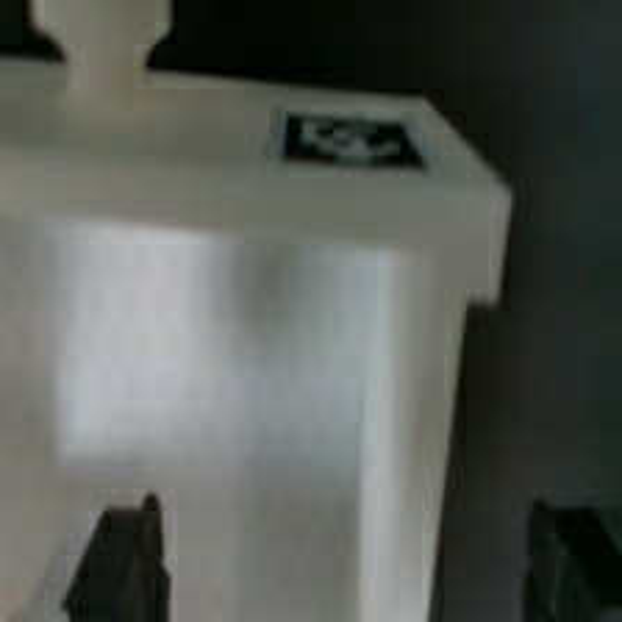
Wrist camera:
| camera range to pixel x=570, y=312 | 4.1 inches |
| pixel x=192, y=565 depth (from camera) | 4.5 inches |
| spatial distance pixel x=251, y=192 to pixel x=192, y=565 | 3.3 inches |
| pixel x=154, y=279 depth (from camera) | 3.9 inches |
